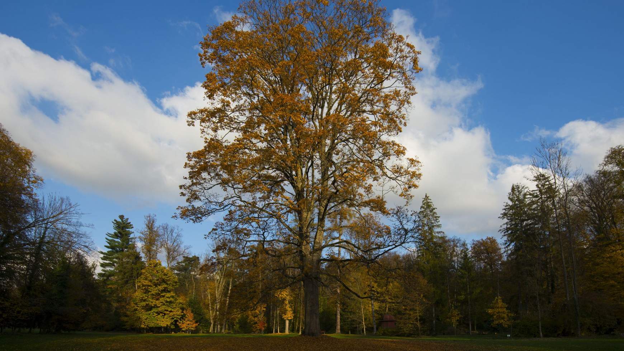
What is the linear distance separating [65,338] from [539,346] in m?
22.7

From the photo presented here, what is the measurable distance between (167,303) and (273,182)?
78.6 feet

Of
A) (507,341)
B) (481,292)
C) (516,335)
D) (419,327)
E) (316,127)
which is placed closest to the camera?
(316,127)

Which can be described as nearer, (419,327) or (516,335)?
(516,335)

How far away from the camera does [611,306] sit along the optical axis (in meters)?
23.8

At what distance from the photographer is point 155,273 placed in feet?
103

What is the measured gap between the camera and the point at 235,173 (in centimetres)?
1255

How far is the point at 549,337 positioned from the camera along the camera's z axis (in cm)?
2469

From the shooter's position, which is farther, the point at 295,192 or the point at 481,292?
the point at 481,292

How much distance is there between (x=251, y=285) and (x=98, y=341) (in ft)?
21.2

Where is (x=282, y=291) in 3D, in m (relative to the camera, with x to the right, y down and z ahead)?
(-1.43, 5.67, 16.88)

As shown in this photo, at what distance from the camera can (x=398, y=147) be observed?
44.8ft

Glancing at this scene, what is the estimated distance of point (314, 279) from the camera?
504 inches

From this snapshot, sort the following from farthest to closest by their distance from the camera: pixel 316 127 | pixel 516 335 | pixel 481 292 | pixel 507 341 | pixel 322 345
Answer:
1. pixel 481 292
2. pixel 516 335
3. pixel 507 341
4. pixel 316 127
5. pixel 322 345

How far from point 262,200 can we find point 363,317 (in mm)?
27651

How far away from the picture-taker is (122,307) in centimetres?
3866

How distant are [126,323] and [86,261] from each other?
1666 centimetres

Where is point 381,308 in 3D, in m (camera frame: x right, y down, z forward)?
(7.69, 14.82, 38.53)

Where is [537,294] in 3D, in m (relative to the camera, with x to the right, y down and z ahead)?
(18.17, 9.57, 27.89)

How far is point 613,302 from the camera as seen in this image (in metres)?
23.8

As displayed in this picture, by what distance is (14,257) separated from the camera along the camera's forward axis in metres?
18.3

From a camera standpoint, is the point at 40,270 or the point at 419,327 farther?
the point at 419,327

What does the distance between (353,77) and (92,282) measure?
3137cm
